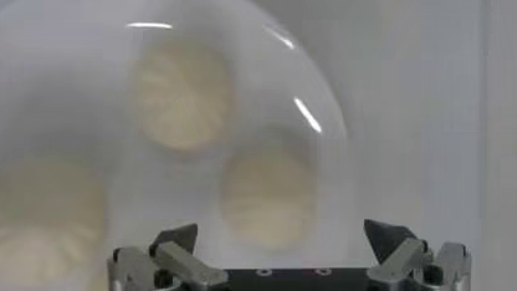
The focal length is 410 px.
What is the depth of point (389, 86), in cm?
40.7
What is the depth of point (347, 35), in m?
0.389
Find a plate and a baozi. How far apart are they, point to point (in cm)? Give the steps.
Plate: at (15, 88), depth ≈ 26.8 cm
Baozi: at (184, 93), depth ≈ 31.6 cm
Gap in the image plane ≈ 10.3 cm
Depth gap = 31.6 - 26.8 = 4.8 cm
Straight-line distance = sqrt(gap in the image plane^2 + depth gap^2) = sqrt(10.3^2 + 4.8^2) = 11.4 cm
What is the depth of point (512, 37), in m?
0.445
